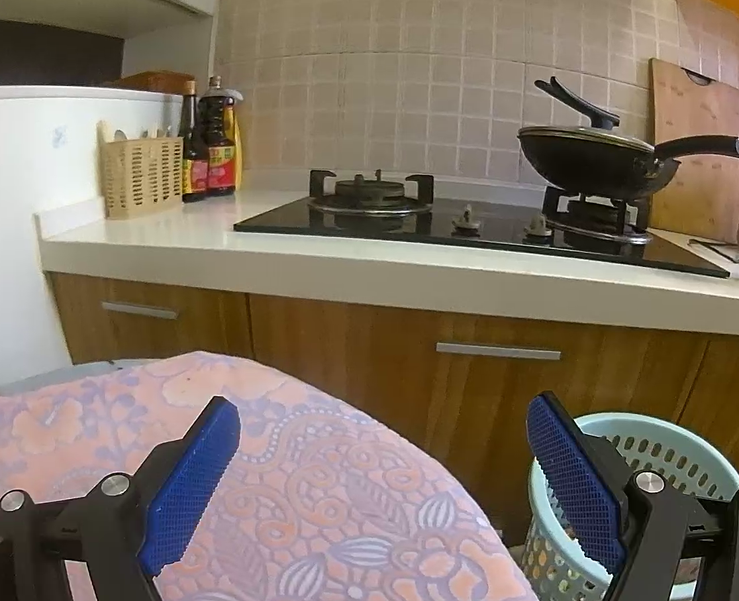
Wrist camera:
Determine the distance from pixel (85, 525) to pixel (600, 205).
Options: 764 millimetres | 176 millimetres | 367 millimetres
764 millimetres
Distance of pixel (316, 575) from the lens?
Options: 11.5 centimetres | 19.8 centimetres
19.8 centimetres
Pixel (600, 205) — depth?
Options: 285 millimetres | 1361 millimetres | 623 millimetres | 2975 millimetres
623 millimetres
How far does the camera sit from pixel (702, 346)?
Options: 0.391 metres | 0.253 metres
0.391 metres
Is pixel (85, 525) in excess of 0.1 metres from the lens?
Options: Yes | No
No
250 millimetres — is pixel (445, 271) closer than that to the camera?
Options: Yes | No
No
